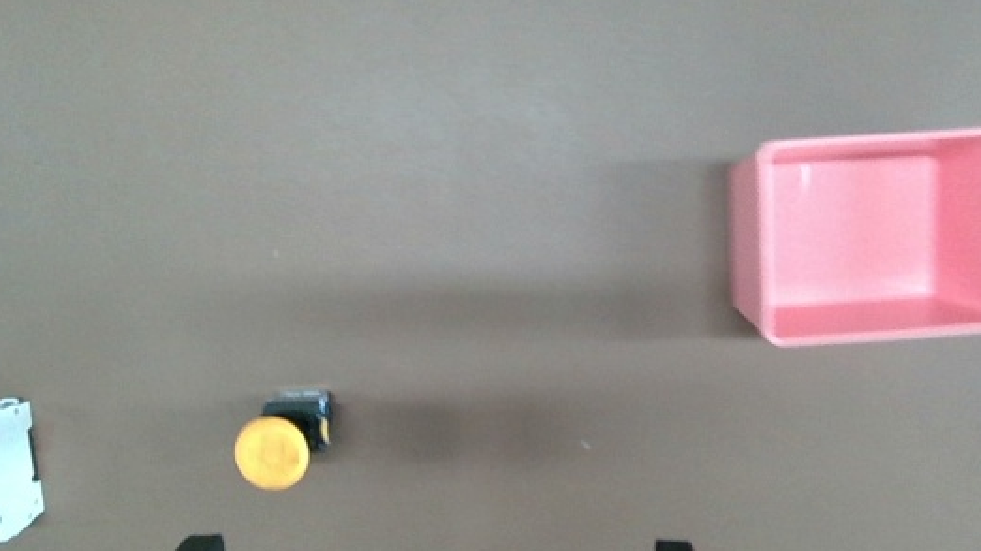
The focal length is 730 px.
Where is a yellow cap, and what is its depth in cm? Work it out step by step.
Pixel: (271, 446)
Edges: (235, 453), (309, 453)
Span in pixels = 309 - 235 = 74 px
True span ≈ 3.9 cm
Depth = focal length * true span / span in pixels = 730 * 3.9 / 74 = 38.5 cm
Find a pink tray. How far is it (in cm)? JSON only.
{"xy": [869, 236], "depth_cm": 45.4}
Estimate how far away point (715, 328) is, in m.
0.461
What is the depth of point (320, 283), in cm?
45.1
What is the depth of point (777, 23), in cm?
43.8
